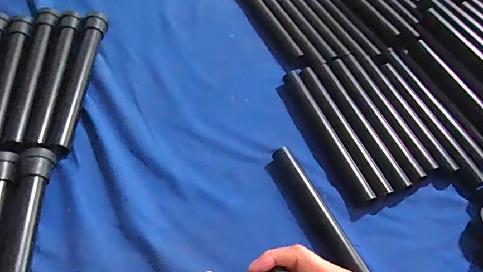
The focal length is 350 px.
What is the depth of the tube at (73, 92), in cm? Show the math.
Edge pixels: (98, 12), (55, 152)
Actual size ≈ 20.1 cm
Size in the image = sqrt((98 - 55)^2 + (152 - 12)^2) = 146 px
Distance from the camera = focal length * actual size / size in the image = 350 * 20.1 / 146 = 48.2 cm
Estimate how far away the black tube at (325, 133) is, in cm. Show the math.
Edge pixels: (282, 77), (362, 203)
Actual size ≈ 20.2 cm
Size in the image = sqrt((362 - 282)^2 + (203 - 77)^2) = 149 px
Distance from the camera = focal length * actual size / size in the image = 350 * 20.2 / 149 = 47.4 cm
